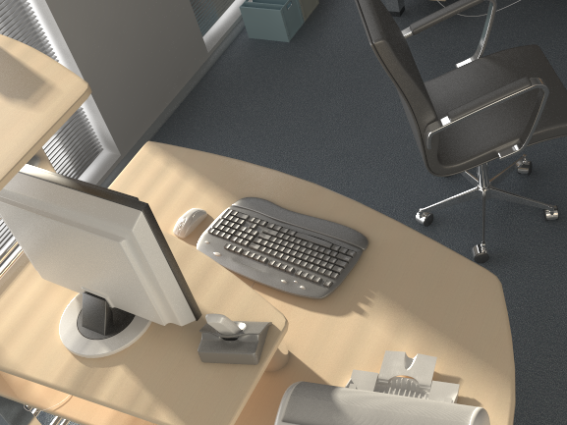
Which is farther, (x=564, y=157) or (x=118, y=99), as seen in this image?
(x=118, y=99)

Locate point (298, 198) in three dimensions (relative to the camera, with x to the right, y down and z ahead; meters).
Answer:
(0.04, -0.04, 2.57)

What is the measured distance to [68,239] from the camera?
199cm

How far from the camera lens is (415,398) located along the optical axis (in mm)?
1862

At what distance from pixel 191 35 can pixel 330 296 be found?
242cm

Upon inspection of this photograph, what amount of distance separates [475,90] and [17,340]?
1743mm

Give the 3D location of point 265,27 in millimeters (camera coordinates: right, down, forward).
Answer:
(-91, -958, 4507)

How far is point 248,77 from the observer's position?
4.37 m

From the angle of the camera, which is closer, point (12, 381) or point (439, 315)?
point (439, 315)

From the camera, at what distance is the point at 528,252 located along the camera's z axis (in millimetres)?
3158

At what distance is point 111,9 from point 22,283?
5.97ft

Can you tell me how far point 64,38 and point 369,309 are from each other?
2.04 meters

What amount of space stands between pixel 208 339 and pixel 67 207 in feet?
1.42

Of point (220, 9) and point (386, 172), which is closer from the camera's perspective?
point (386, 172)

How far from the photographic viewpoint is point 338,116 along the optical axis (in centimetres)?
398

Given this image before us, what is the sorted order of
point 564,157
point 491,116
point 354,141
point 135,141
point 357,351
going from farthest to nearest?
1. point 135,141
2. point 354,141
3. point 564,157
4. point 491,116
5. point 357,351

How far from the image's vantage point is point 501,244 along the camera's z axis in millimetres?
3214

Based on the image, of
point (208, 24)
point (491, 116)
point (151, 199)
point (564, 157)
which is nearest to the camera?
point (151, 199)

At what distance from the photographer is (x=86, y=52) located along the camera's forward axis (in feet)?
12.3

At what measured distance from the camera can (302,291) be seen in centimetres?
229

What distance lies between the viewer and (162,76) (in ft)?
13.9

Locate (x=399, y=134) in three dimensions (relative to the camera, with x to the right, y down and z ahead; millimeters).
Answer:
(509, -340, 3789)

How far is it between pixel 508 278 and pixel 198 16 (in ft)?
7.39
